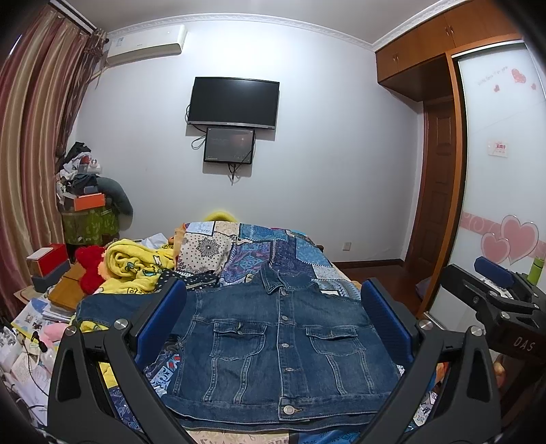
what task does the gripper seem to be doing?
handling a garment, maybe folding it
distance camera the yellow blanket located at (137, 266)
Give it in meters.
around 0.61 metres
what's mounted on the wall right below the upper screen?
a smaller dark screen
I want the one farther from the camera, the door located at (440, 205) or the blue denim jacket located at (273, 338).
the door
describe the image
A wrist-camera view of a cluttered bedroom, with black gripper fingers with blue pads in front of a denim jacket laid on a patchwork-covered bed.
Tell me how far into the scene the patchwork bedspread located at (259, 246) sits, measured from the camera. Give it in meters.
around 0.95 metres
